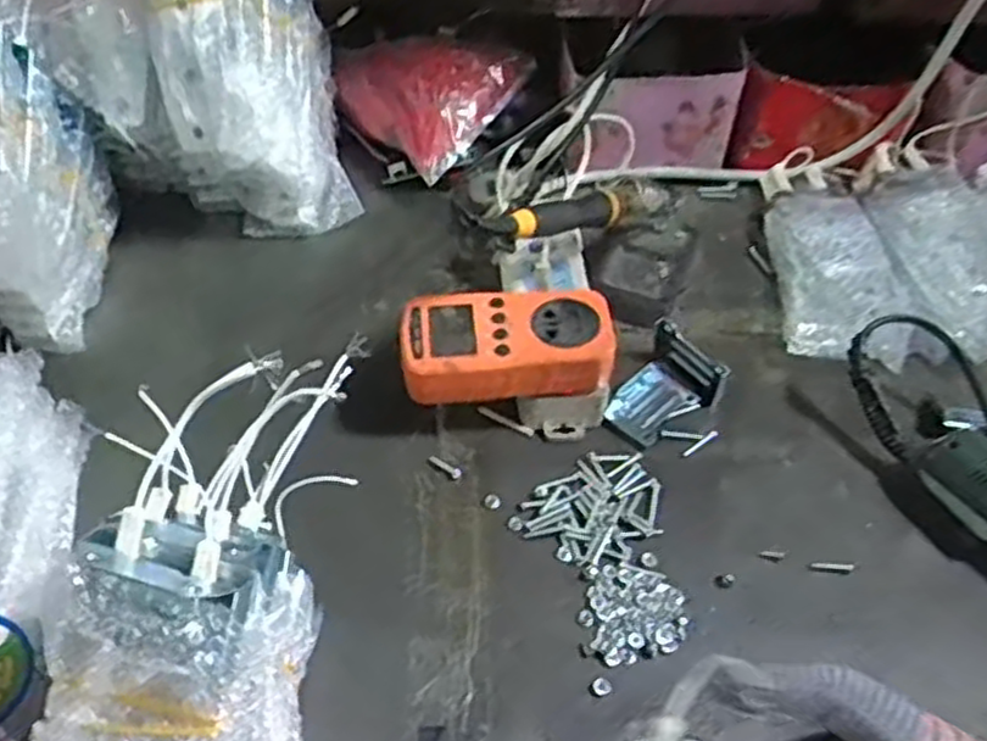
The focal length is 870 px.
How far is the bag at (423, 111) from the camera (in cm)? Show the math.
Opposite edges: (333, 68), (535, 68)
True span: about 16.5 cm
Span in the image = 535 - 333 = 202 px
Distance = focal length * true span / span in the image = 870 * 16.5 / 202 = 71.1 cm
